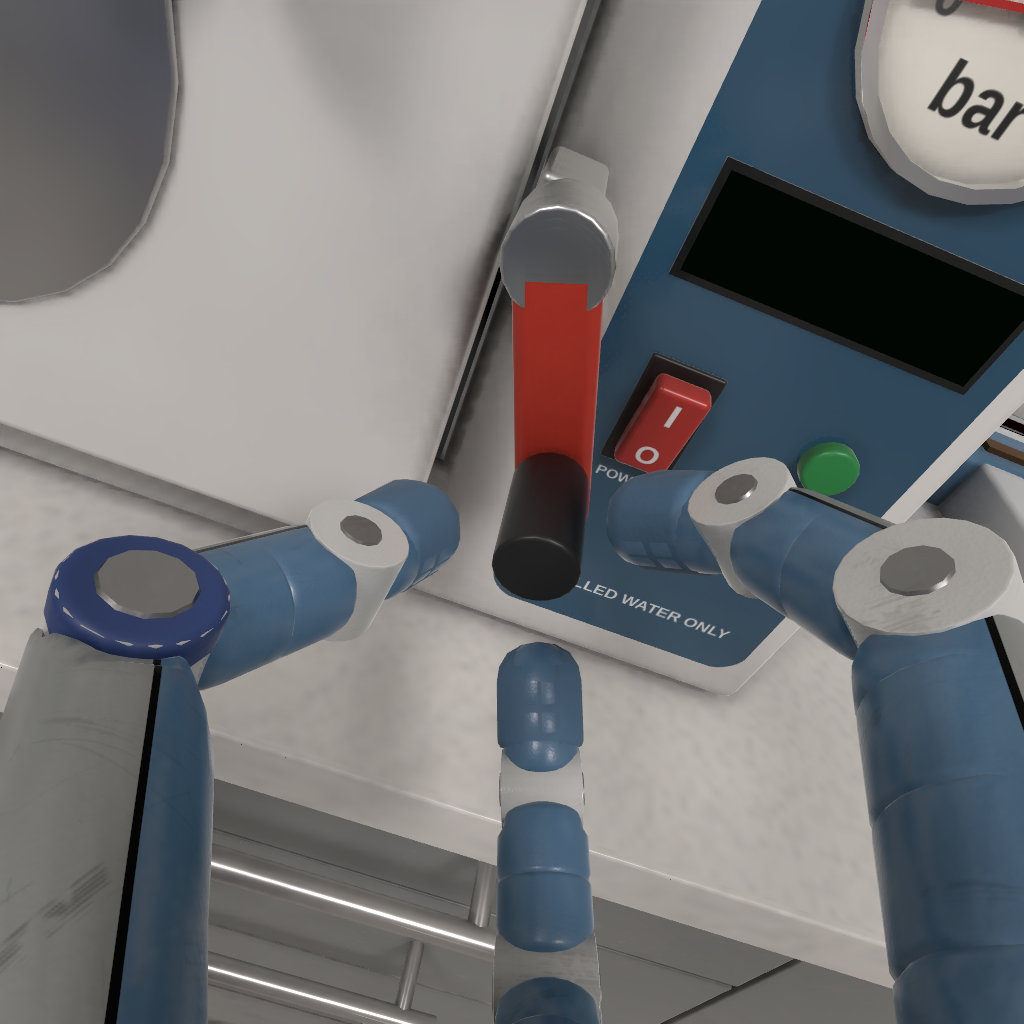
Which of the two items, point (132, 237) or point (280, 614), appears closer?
point (280, 614)

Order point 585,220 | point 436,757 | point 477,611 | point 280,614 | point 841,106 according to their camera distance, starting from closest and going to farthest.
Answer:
point 280,614, point 585,220, point 841,106, point 436,757, point 477,611

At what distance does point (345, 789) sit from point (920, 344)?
207 millimetres

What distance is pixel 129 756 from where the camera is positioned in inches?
2.31

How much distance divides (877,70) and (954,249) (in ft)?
0.15

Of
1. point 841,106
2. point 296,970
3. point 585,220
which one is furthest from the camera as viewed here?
point 296,970

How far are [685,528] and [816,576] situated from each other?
28 mm

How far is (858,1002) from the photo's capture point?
1.188 feet

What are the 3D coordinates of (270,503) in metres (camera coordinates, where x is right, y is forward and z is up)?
(-0.070, 0.198, 0.002)

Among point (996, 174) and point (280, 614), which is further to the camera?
point (996, 174)

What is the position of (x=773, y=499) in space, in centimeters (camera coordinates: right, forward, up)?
(3.8, 9.8, 0.2)

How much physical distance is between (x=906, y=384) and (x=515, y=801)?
0.14 meters

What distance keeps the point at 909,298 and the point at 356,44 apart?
134 millimetres

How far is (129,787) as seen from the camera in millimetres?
57

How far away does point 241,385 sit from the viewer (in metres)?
0.17

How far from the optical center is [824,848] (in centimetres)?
24.6

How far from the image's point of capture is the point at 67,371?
179 millimetres

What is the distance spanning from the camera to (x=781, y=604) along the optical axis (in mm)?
93

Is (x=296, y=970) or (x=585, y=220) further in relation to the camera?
(x=296, y=970)

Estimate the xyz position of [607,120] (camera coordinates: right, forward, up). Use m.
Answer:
(0.021, 0.151, 0.087)

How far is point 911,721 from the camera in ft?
0.20

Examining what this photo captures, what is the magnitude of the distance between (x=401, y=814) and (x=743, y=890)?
11.6 centimetres

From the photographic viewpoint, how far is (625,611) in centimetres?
24.6
